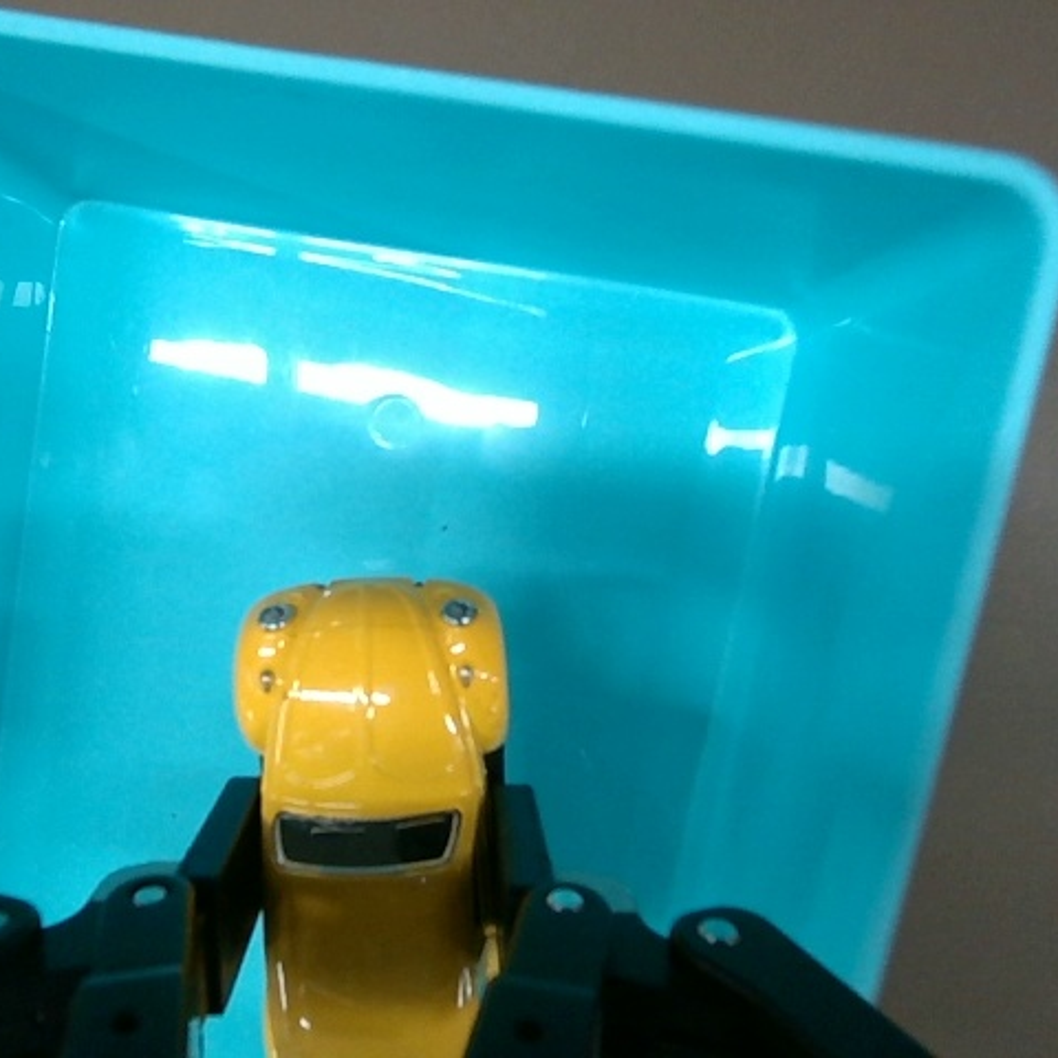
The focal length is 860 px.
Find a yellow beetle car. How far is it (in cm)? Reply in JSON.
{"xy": [369, 682], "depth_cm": 13.9}
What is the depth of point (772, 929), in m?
0.11
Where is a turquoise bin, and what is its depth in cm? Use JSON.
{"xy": [128, 331], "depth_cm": 26.1}
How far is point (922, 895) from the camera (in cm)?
25.8
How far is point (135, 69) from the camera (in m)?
0.15
